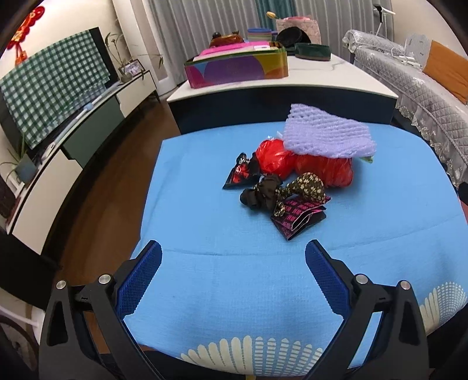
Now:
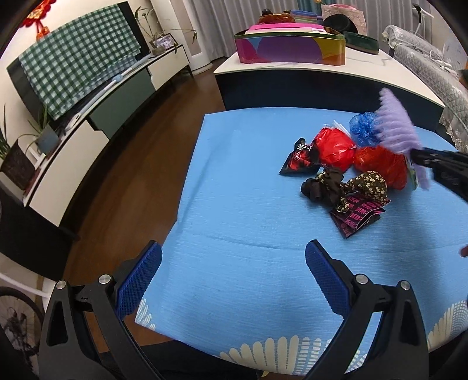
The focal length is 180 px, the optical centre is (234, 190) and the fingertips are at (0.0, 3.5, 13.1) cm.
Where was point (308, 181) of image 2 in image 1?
[245, 191]
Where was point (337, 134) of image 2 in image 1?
[277, 144]
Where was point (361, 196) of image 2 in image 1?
[300, 198]
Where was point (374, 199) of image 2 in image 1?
[312, 199]
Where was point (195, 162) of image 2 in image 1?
[153, 186]
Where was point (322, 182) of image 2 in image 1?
[258, 190]
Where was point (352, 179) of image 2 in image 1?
[288, 184]
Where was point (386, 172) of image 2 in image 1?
[322, 172]
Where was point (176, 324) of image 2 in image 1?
[139, 329]
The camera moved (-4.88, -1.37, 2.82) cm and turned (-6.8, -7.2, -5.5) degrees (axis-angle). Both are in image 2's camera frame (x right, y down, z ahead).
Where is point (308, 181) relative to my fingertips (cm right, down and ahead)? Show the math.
In image 1: (245, 191)
Lens distortion: too large to triangulate
Depth by eye ≈ 22.5 cm
Right of the camera ≈ 9.8 cm
Down from the camera ≈ -1.3 cm
Offset = (right, down, depth) - fingertips = (9.8, -1.3, 22.5) - (0.0, 3.5, 13.1) = (9.8, -4.8, 9.4) cm
Would closing now pinch that exact spot? no
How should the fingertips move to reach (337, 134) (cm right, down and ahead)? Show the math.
In image 1: (277, 144)
Lens distortion: too large to triangulate
Depth by eye ≈ 25.0 cm
Right of the camera ≈ 17.0 cm
Down from the camera ≈ -9.2 cm
Offset = (right, down, depth) - fingertips = (17.0, -9.2, 25.0) - (0.0, 3.5, 13.1) = (17.0, -12.7, 11.9) cm
Would closing now pinch that exact spot? no
